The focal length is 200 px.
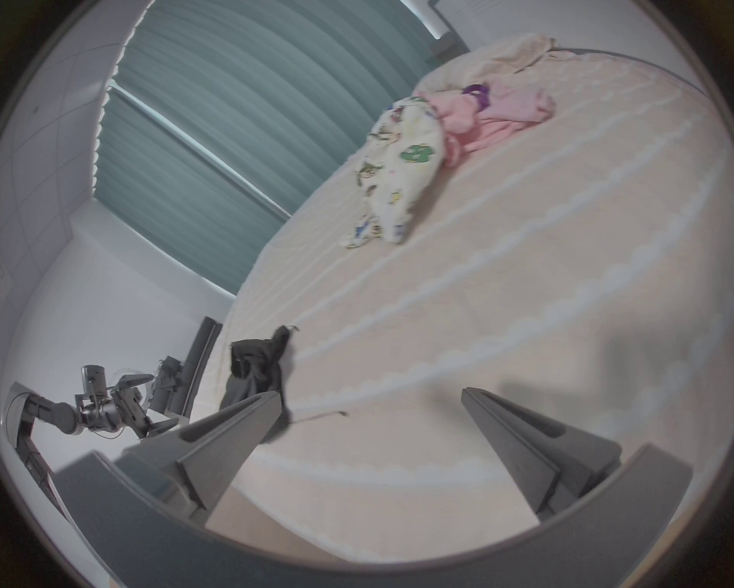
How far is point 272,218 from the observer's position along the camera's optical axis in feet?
5.57

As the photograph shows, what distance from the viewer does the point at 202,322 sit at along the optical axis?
1994mm

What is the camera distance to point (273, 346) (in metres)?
0.33

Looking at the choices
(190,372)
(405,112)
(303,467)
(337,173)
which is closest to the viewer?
(303,467)

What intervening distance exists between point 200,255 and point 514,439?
2802 mm

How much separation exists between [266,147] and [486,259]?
175.8 centimetres

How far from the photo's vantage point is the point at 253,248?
76.58 inches

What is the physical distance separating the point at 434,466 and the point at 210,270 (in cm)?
286.3

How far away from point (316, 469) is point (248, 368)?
0.687 ft

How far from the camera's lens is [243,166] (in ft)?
4.28

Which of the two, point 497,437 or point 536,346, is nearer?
point 497,437

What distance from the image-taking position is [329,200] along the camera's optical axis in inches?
28.74

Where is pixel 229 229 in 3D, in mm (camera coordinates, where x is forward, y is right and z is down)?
(1734, -1396, -658)

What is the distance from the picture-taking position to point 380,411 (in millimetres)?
159

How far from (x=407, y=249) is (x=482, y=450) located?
21.9cm

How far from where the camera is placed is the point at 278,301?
0.51 m

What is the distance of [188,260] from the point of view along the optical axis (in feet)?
6.40

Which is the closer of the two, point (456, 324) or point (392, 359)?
point (456, 324)

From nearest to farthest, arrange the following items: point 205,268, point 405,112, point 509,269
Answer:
point 509,269 → point 405,112 → point 205,268

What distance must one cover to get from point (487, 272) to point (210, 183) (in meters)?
2.14

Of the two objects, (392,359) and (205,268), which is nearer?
(392,359)

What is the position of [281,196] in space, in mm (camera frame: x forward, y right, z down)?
(1553, -746, -842)

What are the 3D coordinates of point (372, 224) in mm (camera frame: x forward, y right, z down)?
(304, 9, -109)
